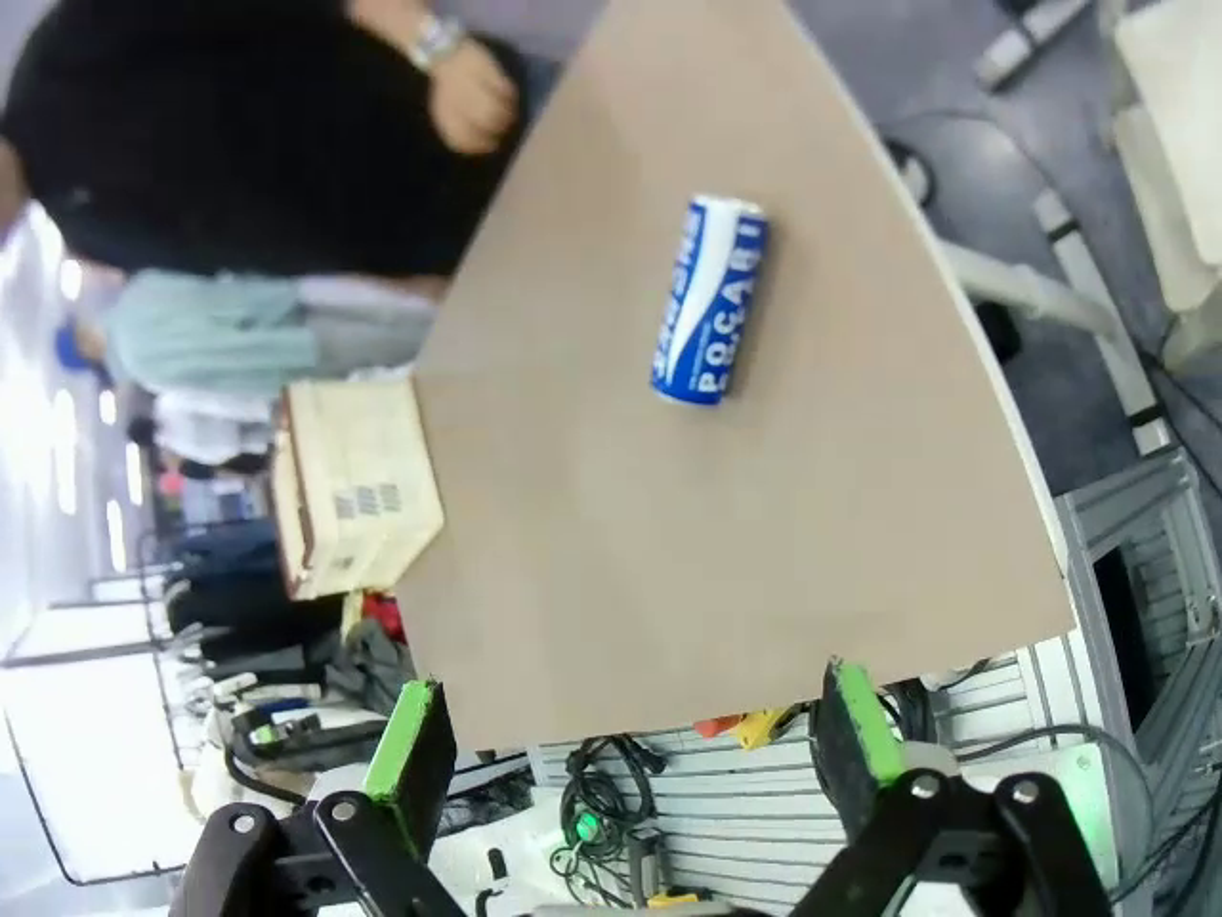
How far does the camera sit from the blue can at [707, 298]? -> about 43.6 cm
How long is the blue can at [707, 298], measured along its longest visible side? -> about 14.0 cm
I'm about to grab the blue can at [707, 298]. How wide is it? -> about 5.3 cm
